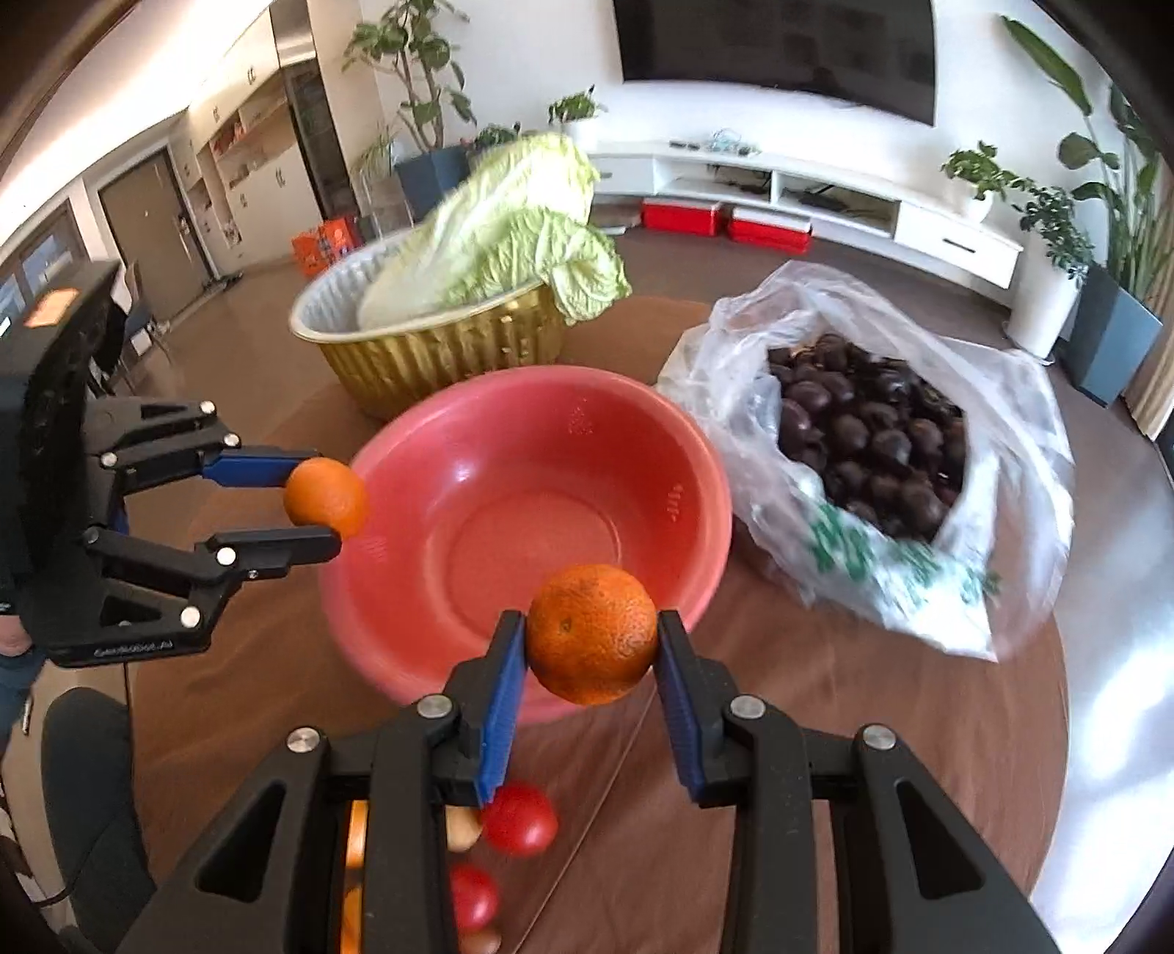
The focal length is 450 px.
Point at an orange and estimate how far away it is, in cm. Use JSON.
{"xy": [593, 617], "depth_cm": 10.6}
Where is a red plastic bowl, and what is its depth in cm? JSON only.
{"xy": [511, 478], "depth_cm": 27.1}
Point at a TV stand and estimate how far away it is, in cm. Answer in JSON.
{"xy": [862, 210], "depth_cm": 130.8}
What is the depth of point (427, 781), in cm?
5.6
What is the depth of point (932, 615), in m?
0.16
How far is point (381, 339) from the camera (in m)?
0.24
